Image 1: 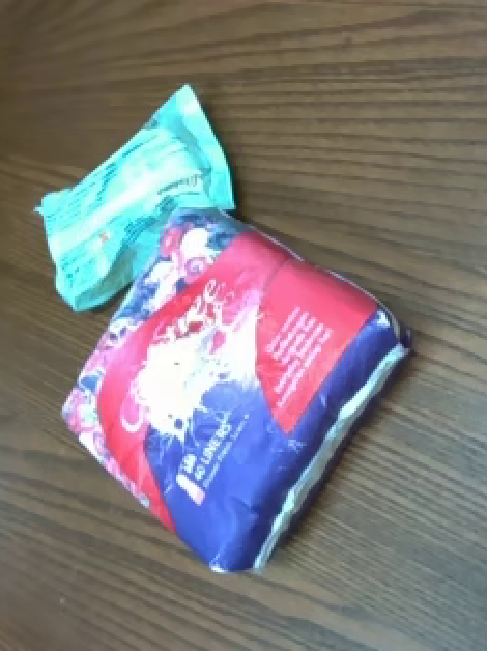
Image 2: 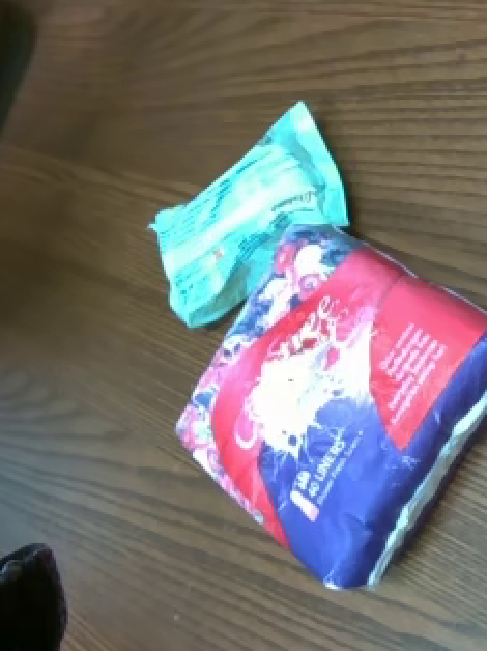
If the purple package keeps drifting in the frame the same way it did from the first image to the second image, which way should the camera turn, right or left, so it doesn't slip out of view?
Right
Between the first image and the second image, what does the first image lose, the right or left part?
Left
